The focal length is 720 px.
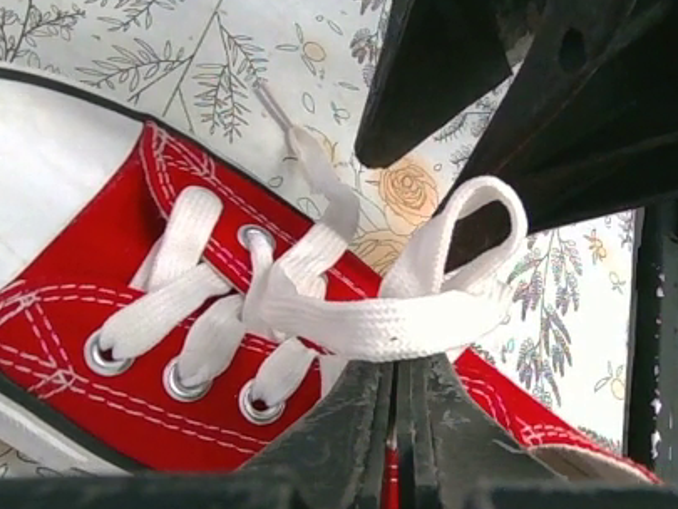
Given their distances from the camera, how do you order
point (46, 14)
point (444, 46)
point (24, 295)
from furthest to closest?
point (46, 14), point (444, 46), point (24, 295)

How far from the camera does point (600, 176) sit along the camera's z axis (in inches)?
6.92

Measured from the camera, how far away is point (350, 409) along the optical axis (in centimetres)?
10.0

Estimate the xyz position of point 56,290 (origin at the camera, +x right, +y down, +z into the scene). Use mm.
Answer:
(-57, 7, 153)

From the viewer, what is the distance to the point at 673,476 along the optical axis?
0.270 meters

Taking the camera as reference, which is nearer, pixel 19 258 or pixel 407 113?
pixel 19 258

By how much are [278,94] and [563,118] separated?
0.432 feet

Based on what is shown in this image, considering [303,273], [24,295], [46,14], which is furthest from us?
[46,14]

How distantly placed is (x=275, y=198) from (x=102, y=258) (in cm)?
5.1

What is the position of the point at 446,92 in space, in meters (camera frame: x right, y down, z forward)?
(0.031, -0.047, 0.207)

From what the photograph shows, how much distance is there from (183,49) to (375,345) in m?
0.172

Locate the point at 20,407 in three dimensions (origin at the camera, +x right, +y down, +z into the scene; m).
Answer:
(-0.061, 0.030, 0.147)

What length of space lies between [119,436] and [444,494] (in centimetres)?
9.9

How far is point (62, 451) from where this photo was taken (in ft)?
0.491

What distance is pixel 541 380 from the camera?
0.261 m

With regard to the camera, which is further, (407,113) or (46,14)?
(46,14)

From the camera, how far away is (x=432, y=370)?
0.381ft

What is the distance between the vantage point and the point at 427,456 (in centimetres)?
8.3

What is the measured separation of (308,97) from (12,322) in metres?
0.151

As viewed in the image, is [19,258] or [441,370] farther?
[19,258]

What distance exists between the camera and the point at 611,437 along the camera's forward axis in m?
0.265

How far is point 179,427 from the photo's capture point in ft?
0.499

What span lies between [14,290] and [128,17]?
13.1 cm
